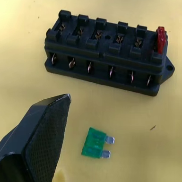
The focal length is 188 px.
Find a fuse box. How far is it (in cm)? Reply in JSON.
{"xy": [107, 57], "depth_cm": 13.8}
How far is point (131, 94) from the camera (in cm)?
14.9
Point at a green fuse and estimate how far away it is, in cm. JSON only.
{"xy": [94, 143], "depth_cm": 12.2}
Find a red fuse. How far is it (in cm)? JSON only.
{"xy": [160, 39], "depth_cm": 13.5}
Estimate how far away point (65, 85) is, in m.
0.154
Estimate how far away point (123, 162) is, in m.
0.119
